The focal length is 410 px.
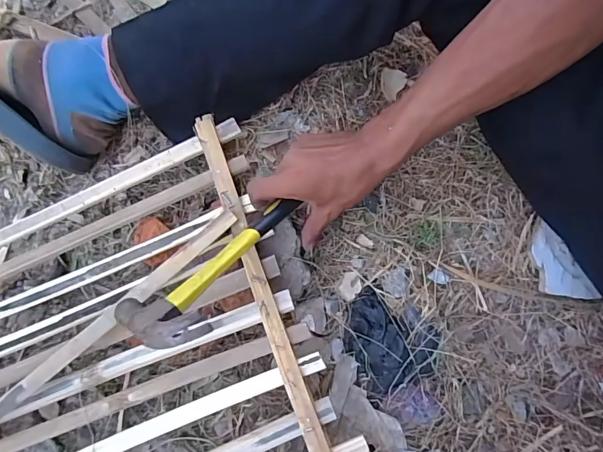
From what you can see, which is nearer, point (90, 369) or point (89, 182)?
point (90, 369)

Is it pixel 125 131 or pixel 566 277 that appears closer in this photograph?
pixel 566 277

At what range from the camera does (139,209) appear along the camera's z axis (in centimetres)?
43.3

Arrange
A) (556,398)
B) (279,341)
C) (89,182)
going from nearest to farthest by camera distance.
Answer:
(279,341) → (556,398) → (89,182)

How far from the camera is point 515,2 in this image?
28.2 cm

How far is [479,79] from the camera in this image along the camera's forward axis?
0.306m

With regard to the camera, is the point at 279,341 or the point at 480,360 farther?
the point at 480,360

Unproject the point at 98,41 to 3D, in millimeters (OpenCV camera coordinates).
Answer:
(-210, -191, 419)

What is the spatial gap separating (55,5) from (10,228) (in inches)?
11.76

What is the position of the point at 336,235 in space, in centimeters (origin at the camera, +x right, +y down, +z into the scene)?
(3.9, 1.0, 44.5)

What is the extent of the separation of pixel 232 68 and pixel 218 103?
0.177 feet

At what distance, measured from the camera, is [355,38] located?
0.373 m

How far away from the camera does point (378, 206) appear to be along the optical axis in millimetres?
446

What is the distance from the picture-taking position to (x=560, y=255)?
41.7cm

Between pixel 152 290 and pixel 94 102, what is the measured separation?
0.210 metres

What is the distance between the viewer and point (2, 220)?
0.492 meters

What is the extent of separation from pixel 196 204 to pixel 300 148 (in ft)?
0.501

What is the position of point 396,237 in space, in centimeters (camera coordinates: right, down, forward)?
(10.3, 1.3, 43.9)

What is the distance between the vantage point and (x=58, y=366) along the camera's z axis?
0.391 metres

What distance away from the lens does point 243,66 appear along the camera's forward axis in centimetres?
40.0

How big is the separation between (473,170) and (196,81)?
30.8 centimetres

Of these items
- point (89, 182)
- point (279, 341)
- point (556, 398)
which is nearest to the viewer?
point (279, 341)

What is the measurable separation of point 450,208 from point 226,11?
302mm
